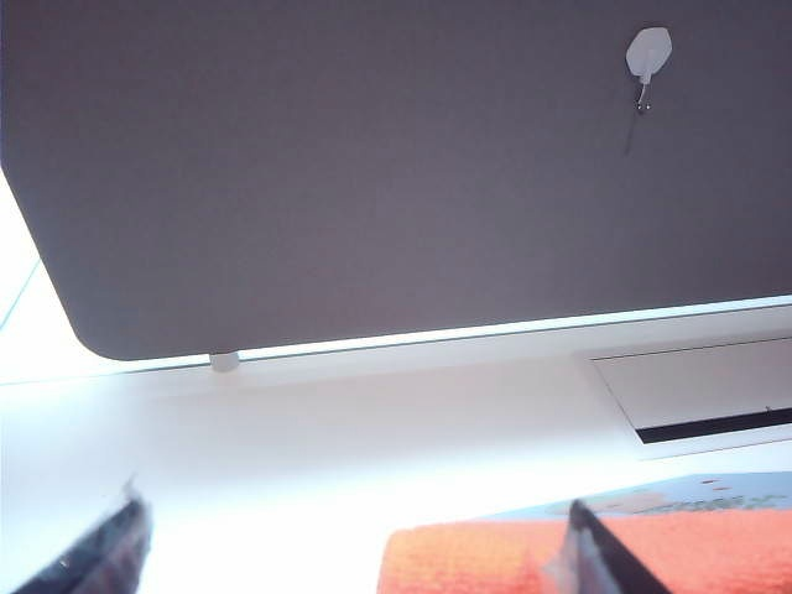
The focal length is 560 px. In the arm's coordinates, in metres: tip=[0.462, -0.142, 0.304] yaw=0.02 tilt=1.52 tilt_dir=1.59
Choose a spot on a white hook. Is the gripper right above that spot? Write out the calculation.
White hook: pixel (647, 53)
Spot straight below the gripper: below the image
Offset right in the image ≈ 0.165 m
Offset up in the image ≈ 0.341 m
Image right, in the arm's axes = (cos(yaw), sin(yaw)) = (cos(0.02), sin(0.02)) = (1.000, 0.020)
Image up, in the arm's axes = (-sin(yaw), cos(yaw)) = (-0.020, 1.000)
Move = offset right × image right + offset up × image up = 0.165 × (1.000, 0.020) + 0.341 × (-0.020, 1.000) = (0.158, 0.344) m
Target = tip + move = (0.462, -0.142) + (0.158, 0.344) = (0.620, 0.202) m
Distance to move = √(0.158² + 0.344²) = 0.379 m
Lined up (within 0.02 m)? 0.379 ≥ 0.02, so no
